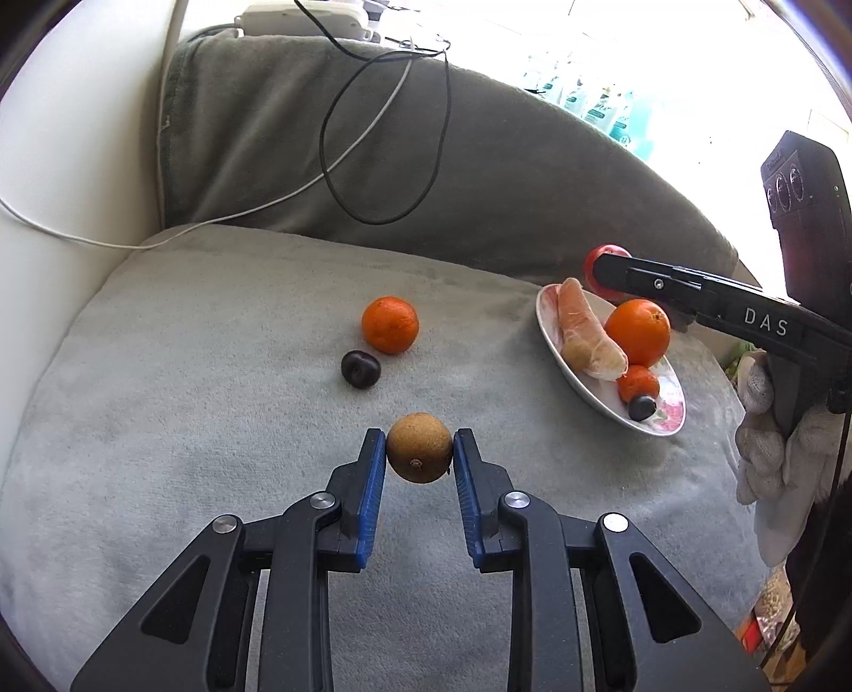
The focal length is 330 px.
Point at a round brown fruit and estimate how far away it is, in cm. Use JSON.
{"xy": [419, 447], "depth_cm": 11.0}
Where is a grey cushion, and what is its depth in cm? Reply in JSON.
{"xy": [213, 426], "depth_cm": 14.1}
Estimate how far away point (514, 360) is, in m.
0.245
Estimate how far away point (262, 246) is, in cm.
25.2
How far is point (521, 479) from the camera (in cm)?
17.4
